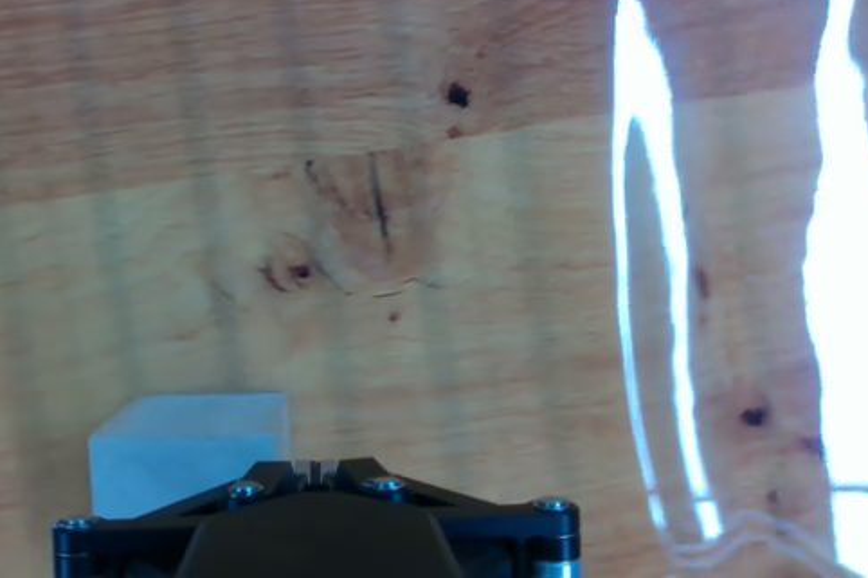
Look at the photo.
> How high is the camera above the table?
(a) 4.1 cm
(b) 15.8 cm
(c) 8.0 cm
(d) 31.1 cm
d
